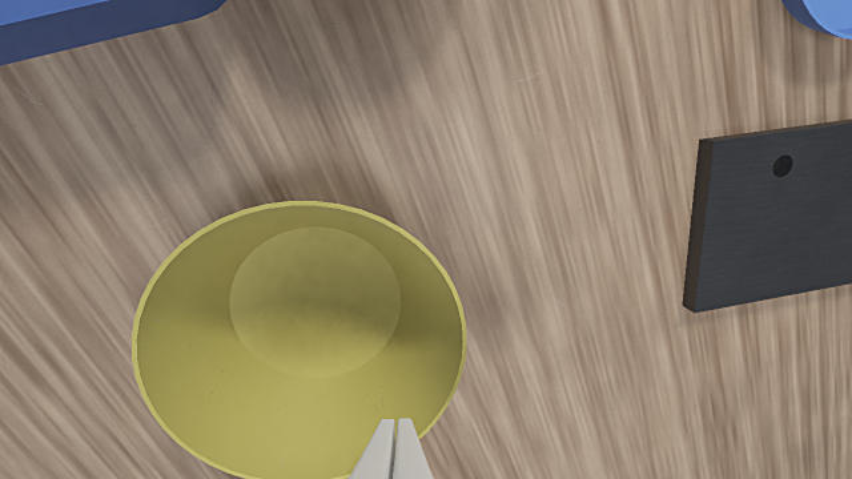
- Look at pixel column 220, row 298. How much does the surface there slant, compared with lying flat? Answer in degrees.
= 62
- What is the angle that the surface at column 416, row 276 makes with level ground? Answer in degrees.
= 64
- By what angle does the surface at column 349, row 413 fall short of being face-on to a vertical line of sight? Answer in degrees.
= 64
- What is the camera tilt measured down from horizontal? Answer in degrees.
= 70
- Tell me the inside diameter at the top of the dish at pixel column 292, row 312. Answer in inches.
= 4
